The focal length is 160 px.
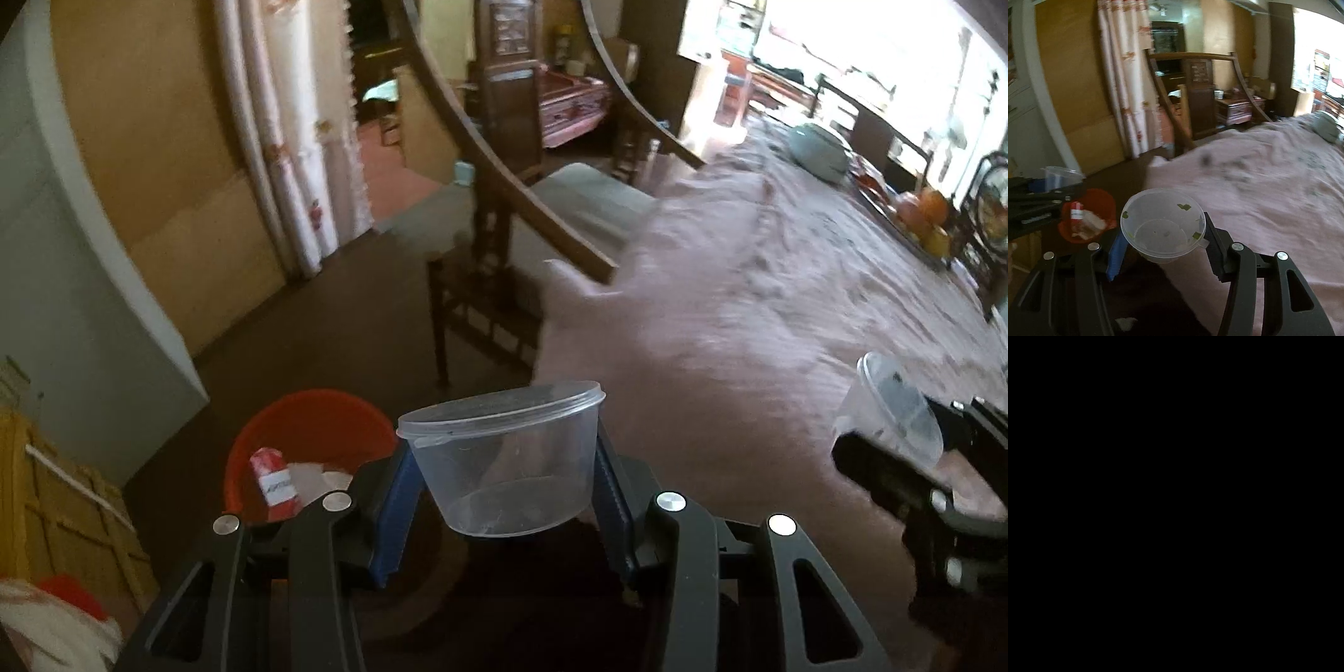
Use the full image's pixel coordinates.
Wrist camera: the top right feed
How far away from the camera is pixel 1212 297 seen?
0.406 ft

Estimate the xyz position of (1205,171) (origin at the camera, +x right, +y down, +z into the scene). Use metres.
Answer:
(0.046, 0.005, 0.249)

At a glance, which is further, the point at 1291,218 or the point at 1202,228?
the point at 1291,218

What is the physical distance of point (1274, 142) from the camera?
0.990ft

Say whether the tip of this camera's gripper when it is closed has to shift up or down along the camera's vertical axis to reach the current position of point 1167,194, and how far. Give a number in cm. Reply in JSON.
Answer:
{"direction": "up", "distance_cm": 2.4}

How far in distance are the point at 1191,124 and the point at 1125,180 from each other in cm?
87.4

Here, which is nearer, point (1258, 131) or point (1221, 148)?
point (1221, 148)

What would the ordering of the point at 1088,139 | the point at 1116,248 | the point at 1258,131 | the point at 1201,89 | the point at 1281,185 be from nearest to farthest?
the point at 1116,248, the point at 1281,185, the point at 1258,131, the point at 1201,89, the point at 1088,139

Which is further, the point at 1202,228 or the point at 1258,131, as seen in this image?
the point at 1258,131

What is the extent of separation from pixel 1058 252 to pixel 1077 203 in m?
0.713

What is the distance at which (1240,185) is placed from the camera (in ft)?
0.767

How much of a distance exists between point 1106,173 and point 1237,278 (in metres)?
1.618

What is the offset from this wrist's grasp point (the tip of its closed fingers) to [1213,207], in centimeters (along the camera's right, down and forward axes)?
(5.6, 0.8, 7.2)

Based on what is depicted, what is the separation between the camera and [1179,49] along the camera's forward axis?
10.079 feet

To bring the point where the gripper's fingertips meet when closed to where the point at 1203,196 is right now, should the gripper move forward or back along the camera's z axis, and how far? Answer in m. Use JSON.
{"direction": "forward", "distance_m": 0.087}

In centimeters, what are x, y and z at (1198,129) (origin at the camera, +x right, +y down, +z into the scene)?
(12.1, -20.9, 83.4)

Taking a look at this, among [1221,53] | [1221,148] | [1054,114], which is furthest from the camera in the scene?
[1221,53]

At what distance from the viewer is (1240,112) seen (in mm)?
1654

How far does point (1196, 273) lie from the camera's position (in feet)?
0.483

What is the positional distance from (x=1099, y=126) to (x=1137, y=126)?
39.5cm

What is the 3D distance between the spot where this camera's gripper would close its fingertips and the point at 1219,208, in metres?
0.096

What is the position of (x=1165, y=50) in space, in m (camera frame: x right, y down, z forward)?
(-0.201, -2.745, 2.965)

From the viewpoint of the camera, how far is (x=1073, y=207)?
1.433 feet

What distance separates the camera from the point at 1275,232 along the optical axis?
173 mm

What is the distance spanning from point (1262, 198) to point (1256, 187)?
0.023 meters

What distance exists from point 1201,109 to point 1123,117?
0.916m

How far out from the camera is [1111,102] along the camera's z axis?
1.282m
